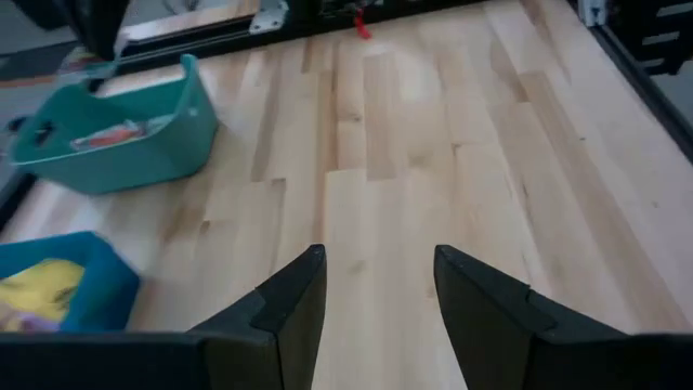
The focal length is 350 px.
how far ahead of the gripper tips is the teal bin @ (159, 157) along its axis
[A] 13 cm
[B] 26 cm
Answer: B
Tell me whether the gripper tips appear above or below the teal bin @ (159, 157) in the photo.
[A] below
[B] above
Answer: A
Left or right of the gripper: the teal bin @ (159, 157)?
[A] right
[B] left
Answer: B
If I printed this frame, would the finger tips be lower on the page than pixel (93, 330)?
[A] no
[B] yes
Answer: A
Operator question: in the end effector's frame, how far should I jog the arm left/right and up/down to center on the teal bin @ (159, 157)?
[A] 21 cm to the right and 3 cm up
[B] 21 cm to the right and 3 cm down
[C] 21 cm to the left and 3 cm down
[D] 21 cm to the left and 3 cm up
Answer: C
